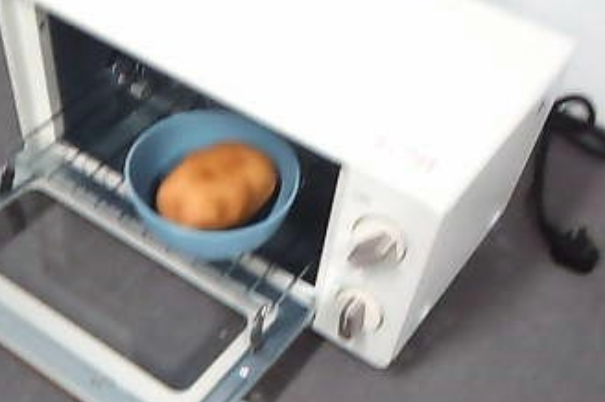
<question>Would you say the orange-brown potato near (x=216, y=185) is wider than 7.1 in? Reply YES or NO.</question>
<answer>NO.</answer>
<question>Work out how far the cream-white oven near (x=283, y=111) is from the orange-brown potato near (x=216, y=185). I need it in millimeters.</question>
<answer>72 mm.</answer>
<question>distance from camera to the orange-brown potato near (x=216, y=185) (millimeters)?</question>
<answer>552 mm.</answer>
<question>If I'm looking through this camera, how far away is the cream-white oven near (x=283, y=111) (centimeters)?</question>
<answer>50.9 cm.</answer>
